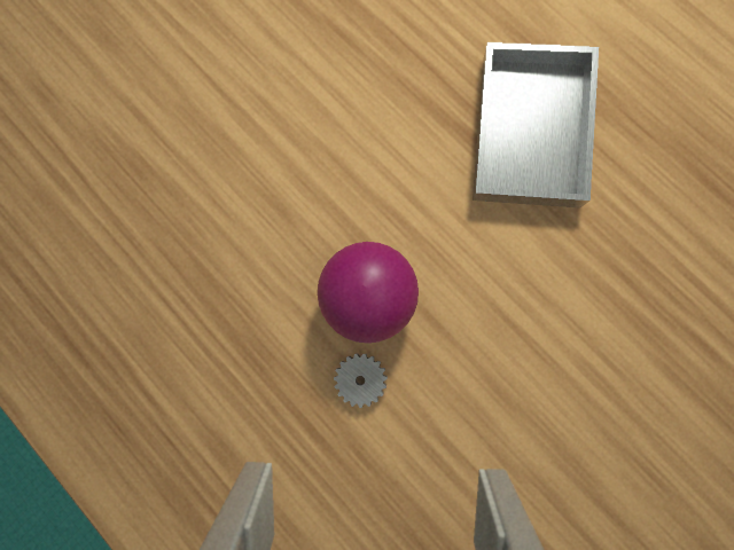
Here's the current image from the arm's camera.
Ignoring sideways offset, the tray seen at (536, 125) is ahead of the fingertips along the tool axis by 24cm.
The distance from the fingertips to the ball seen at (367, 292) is 15cm.
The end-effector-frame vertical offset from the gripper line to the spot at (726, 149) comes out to 7cm up.
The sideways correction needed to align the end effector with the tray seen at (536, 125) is 10cm to the right.
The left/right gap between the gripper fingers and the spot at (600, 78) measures 14cm to the right.
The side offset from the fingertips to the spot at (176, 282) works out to 13cm to the left.
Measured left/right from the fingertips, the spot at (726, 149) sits 21cm to the right.
